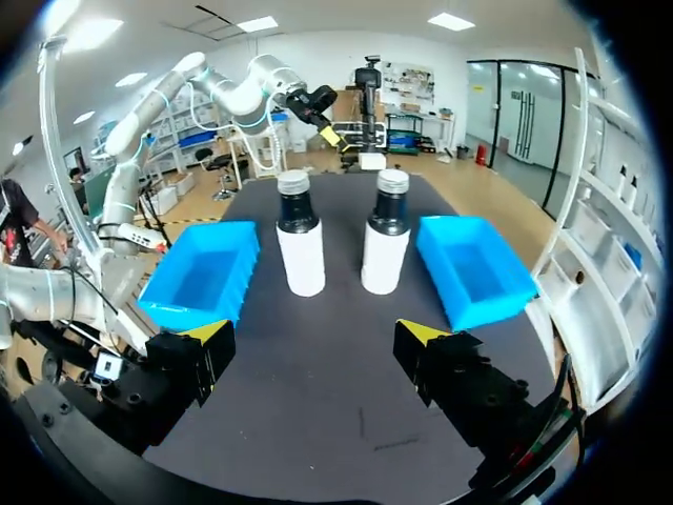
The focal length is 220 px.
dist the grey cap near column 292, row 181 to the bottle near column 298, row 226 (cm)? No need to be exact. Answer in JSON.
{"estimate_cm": 6}
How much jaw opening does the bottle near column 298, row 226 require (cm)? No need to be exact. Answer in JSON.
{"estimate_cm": 6}
